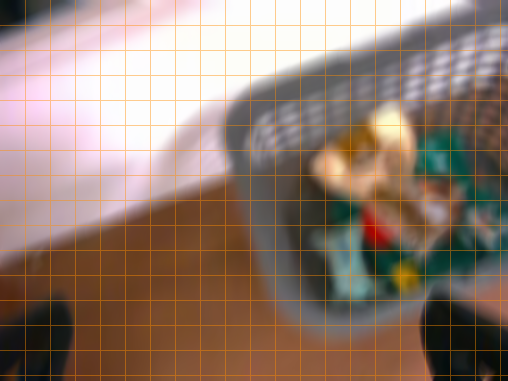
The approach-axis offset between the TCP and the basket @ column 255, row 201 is 250mm.
